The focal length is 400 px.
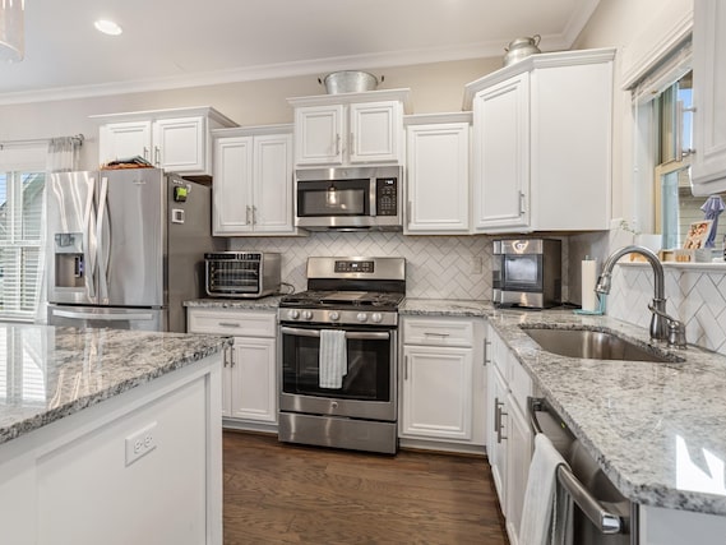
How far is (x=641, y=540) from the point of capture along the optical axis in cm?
58

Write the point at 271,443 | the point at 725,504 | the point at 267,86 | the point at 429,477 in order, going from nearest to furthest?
the point at 725,504 → the point at 429,477 → the point at 271,443 → the point at 267,86

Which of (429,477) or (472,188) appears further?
(472,188)

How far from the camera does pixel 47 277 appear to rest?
9.55 feet

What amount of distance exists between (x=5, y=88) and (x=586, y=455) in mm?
5280

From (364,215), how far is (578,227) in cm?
134

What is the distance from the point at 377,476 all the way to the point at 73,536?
5.63ft

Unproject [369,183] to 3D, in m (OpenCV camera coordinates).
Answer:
(0.04, -0.63, 2.80)

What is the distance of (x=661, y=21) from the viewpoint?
5.41 ft

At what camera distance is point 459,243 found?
3089mm

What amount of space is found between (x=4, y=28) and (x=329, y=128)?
1796 mm

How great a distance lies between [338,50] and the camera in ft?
10.00

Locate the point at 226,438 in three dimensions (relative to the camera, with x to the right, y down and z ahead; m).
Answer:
(-0.96, 1.17, 2.79)

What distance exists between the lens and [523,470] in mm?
1363

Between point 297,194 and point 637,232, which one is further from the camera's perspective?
point 297,194

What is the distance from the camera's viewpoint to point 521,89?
2314 mm

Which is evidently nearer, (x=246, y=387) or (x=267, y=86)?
(x=246, y=387)

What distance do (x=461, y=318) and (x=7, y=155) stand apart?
456cm

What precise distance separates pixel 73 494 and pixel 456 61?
3.33m

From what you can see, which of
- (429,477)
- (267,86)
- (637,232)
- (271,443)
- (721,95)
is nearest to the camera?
(721,95)

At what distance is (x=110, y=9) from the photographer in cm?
250

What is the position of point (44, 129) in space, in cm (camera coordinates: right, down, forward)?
(-310, -139, 383)

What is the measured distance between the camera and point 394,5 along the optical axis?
8.12ft
